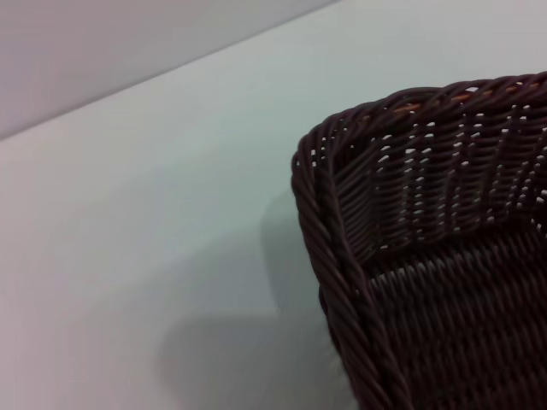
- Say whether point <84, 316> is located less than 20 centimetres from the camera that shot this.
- no
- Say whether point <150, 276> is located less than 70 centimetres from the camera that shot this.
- yes
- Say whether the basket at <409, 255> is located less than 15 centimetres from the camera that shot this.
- no
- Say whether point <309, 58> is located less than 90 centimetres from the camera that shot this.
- yes
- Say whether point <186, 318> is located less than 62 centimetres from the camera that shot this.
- yes
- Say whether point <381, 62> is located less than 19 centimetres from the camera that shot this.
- no
